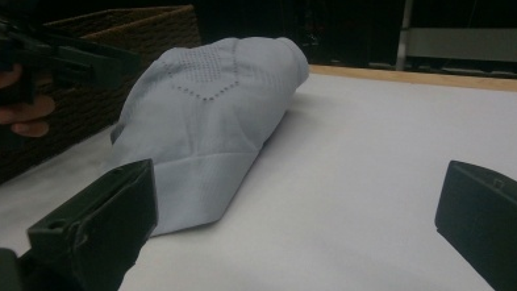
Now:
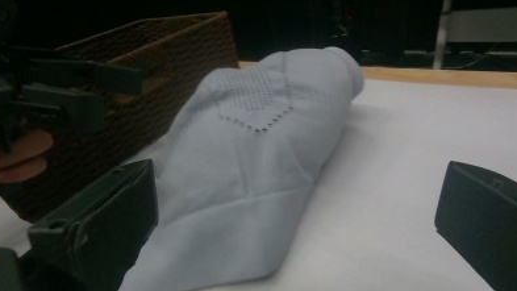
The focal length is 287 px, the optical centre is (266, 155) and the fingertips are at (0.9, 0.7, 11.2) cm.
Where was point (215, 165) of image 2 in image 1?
[164, 127]
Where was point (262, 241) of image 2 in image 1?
[204, 193]
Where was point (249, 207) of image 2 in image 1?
[193, 164]
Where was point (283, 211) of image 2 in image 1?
[225, 170]
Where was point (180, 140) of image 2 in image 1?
[135, 107]
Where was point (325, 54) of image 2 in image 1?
[274, 42]
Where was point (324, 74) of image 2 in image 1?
[270, 57]
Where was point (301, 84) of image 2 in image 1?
[248, 64]
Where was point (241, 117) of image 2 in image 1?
[191, 87]
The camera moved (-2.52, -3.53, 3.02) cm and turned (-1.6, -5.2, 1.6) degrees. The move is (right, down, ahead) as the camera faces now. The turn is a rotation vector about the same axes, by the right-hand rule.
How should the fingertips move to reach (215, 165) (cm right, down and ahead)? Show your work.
In image 1: (164, 127)
Lens distortion: small
Corrected for the turn = (164, 127) rotated by (1.6, 5.2, -1.6) degrees = (191, 122)
Parallax in y = 122 - 165 = -43 px
Pixels from centre = 122 - 155 = -33 px
Depth = (focal length · move down - pixels from centre · move ahead) / parallax = (287 · (-3.53) - (-33) · 3.02) / (-43) = (-1013.11 - (-99.66)) / (-43) = -913.45 / (-43) = 21.2 cm
Right of the camera = (x - centre x) · depth / focal length = (215 - 266) · 21.2 / 287 = -3.8 cm
Down from the camera = (y - centre y) · depth / focal length = (165 - 155) · 21.2 / 287 = 0.7 cm
Offset = (right, down, depth) - fingertips = (-3.8, 0.7, 21.2) - (0.9, 0.7, 11.2) = (-4.7, 0.0, 10.0) cm
Would closing now pinch that exact spot? no
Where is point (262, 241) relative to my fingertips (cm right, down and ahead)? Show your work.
In image 1: (204, 193)
Lens distortion: small
Corrected for the turn = (204, 193) rotated by (1.6, 5.2, -1.6) degrees = (232, 186)
Parallax in y = 186 - 241 = -55 px
Pixels from centre = 186 - 155 = 31 px
Depth = (focal length · move down - pixels from centre · move ahead) / parallax = (287 · (-3.53) - 31 · 3.02) / (-55) = (-1013.11 - 93.62) / (-55) = -1106.73 / (-55) = 20.1 cm
Right of the camera = (x - centre x) · depth / focal length = (262 - 266) · 20.1 / 287 = -0.3 cm
Down from the camera = (y - centre y) · depth / focal length = (241 - 155) · 20.1 / 287 = 6.0 cm
Offset = (right, down, depth) - fingertips = (-0.3, 6.0, 20.1) - (0.9, 0.7, 11.2) = (-1.2, 5.3, 8.9) cm
Would closing now pinch that exact spot? no
